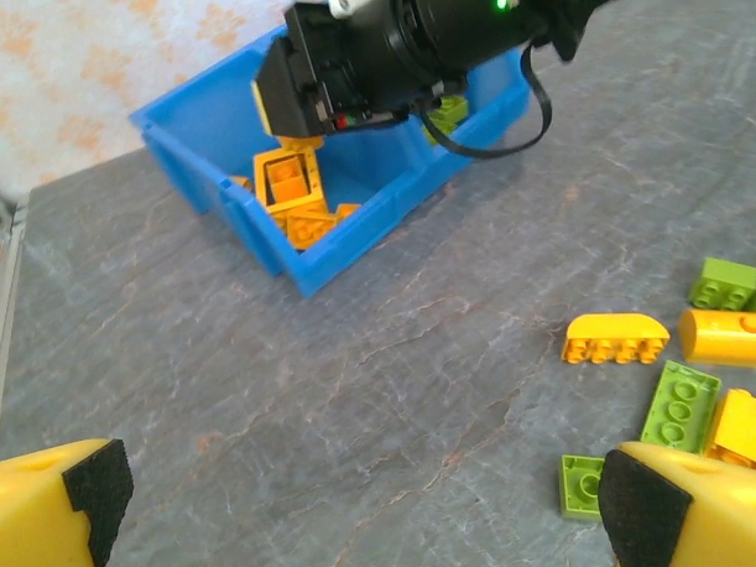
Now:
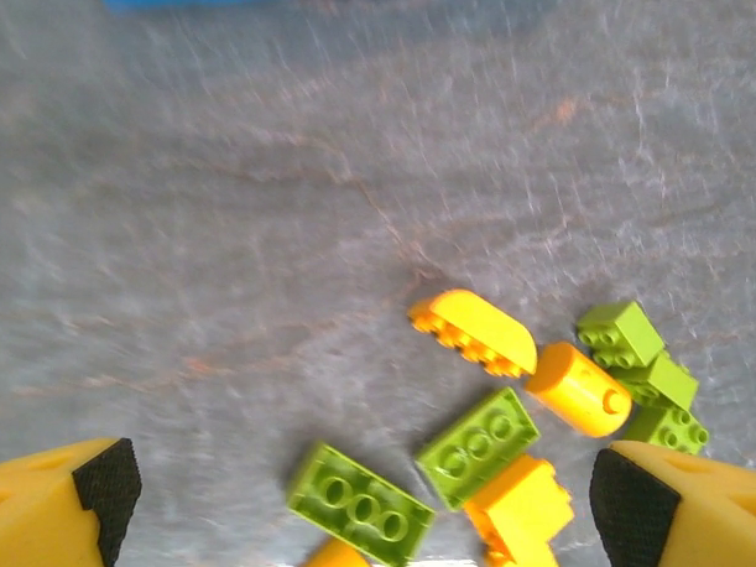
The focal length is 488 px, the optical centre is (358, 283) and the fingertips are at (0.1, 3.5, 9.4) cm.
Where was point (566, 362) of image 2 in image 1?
[692, 321]
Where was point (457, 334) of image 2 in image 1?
[598, 344]
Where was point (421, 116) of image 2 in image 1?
[488, 252]
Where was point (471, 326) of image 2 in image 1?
[602, 332]
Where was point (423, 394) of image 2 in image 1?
[612, 402]
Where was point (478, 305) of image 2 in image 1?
[596, 318]
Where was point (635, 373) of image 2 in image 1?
out of view
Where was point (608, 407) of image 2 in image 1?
[750, 329]
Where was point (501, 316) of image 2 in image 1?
[617, 316]
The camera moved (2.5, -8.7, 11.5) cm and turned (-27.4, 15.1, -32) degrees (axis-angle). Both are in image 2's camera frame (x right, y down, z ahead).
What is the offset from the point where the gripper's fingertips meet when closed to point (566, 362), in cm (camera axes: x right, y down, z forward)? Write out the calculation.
Match in image 1: (692, 321)
Lens distortion: small
With the camera's turn undone = (692, 321) rotated by (27.4, -15.1, 32) degrees = (532, 223)
Disparity in y = 223 − 362 = -139 px
Pixels from centre = 223 − 283 = -60 px
Depth = (focal length × move down − pixels from centre × move ahead) ÷ disparity = (488 × (-8.7) − (-60) × 11.5) ÷ (-139) = (-4245.6 − (-690)) ÷ (-139) = -3555.6 ÷ (-139) = 25.6 cm
Right of the camera = (x − centre x) × depth ÷ focal length = (566 − 358) × 25.6 ÷ 488 = 10.9 cm
Down from the camera = (y − centre y) × depth ÷ focal length = (362 − 283) × 25.6 ÷ 488 = 4.1 cm
Offset = (right, down, depth) − fingertips = (10.9, 4.1, 25.6) − (0.1, 3.5, 9.4) = (10.8, 0.6, 16.2) cm
If I closed now, would that point be between the fingertips? no
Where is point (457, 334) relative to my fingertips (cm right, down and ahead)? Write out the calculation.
Match in image 1: (598, 344)
Lens distortion: small
With the camera's turn undone = (598, 344) rotated by (27.4, -15.1, 32) degrees = (458, 197)
Disparity in y = 197 − 334 = -137 px
Pixels from centre = 197 − 283 = -86 px
Depth = (focal length × move down − pixels from centre × move ahead) ÷ disparity = (488 × (-8.7) − (-86) × 11.5) ÷ (-137) = (-4245.6 − (-989)) ÷ (-137) = -3256.6 ÷ (-137) = 23.8 cm
Right of the camera = (x − centre x) × depth ÷ focal length = (457 − 358) × 23.8 ÷ 488 = 4.8 cm
Down from the camera = (y − centre y) × depth ÷ focal length = (334 − 283) × 23.8 ÷ 488 = 2.5 cm
Offset = (right, down, depth) − fingertips = (4.8, 2.5, 23.8) − (0.1, 3.5, 9.4) = (4.7, -1.0, 14.4) cm
If I closed now, would that point be between the fingertips? no
